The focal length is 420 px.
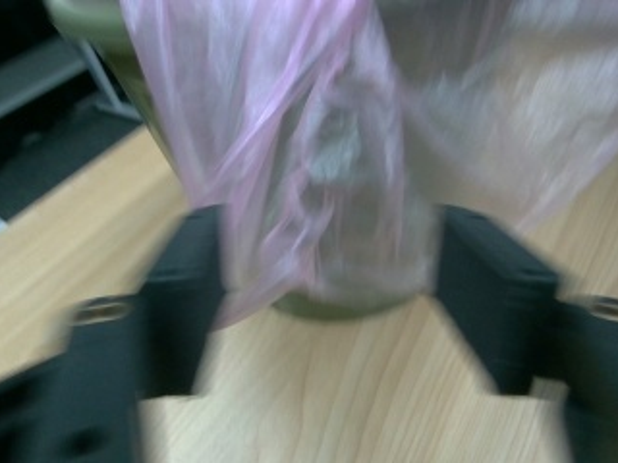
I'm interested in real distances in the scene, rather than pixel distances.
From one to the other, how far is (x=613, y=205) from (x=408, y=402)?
20.8 centimetres

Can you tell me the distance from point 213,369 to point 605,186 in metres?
0.308

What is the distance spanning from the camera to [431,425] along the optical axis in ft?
0.711

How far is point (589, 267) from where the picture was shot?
10.53 inches

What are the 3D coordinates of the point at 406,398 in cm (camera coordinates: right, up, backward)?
(5.3, -9.1, -22.8)

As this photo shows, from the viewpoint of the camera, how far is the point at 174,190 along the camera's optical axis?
1.287 ft

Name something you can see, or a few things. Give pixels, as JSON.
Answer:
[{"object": "bag", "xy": [323, 193]}]

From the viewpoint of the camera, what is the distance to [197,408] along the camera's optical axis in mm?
241

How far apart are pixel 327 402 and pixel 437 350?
7.0 centimetres

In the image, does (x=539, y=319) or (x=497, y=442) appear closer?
(x=539, y=319)

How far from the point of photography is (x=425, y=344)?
0.248 metres

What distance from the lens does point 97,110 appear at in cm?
201.7

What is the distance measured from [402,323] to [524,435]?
0.274 ft

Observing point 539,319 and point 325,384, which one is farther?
point 325,384

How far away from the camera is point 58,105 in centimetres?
194.7

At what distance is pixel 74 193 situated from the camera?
16.44 inches

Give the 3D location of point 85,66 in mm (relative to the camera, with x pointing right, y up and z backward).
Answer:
(-996, 737, -1819)

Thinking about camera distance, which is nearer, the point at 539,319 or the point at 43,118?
the point at 539,319
